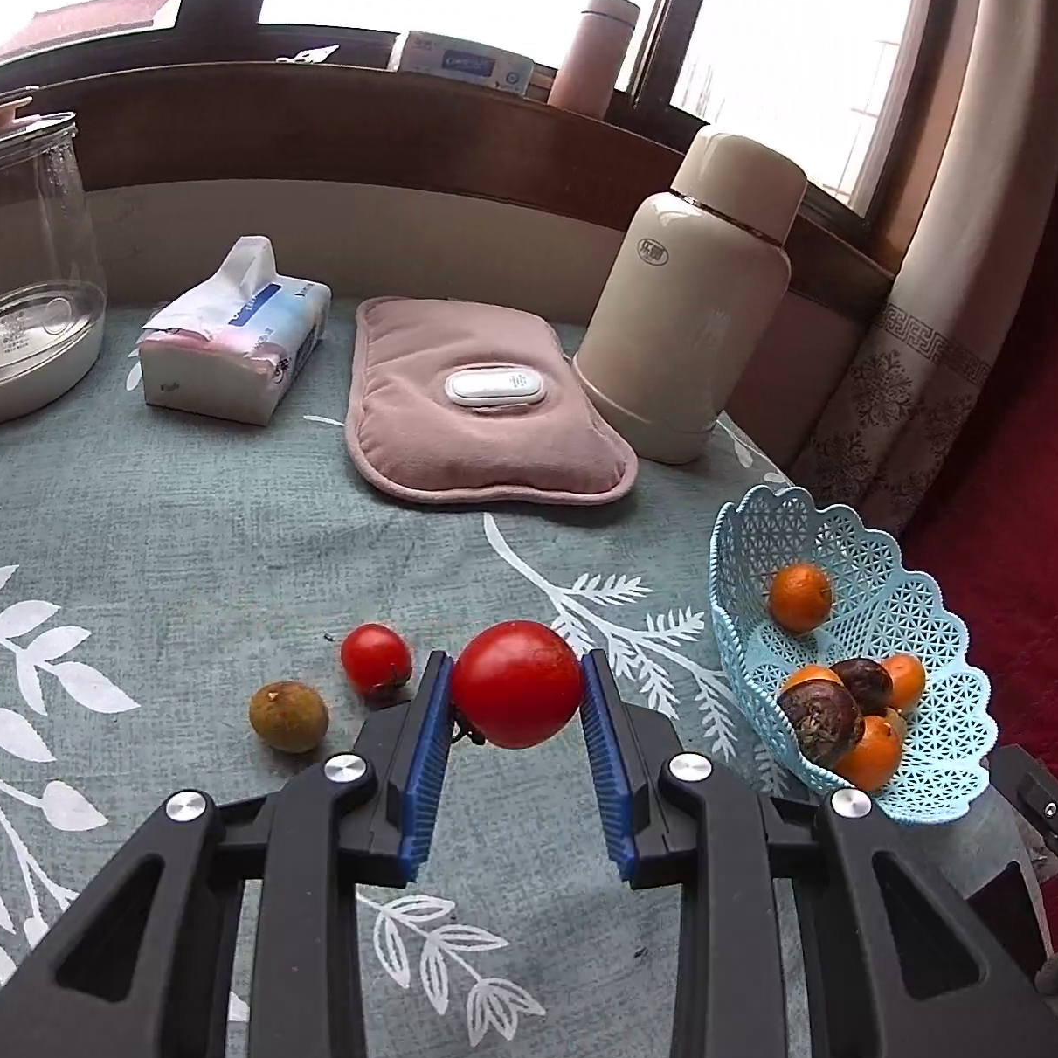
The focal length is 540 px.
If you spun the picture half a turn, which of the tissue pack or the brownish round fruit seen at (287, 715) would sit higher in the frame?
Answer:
the brownish round fruit
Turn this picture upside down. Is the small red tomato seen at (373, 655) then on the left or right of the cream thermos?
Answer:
right
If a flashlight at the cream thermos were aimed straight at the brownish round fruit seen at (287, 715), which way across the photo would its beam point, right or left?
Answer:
left
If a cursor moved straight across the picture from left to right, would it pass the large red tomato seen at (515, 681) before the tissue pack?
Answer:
no
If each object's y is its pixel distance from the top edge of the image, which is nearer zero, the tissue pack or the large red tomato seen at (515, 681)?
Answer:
the tissue pack
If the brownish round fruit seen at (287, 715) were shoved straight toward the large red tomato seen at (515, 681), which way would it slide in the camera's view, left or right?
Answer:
right
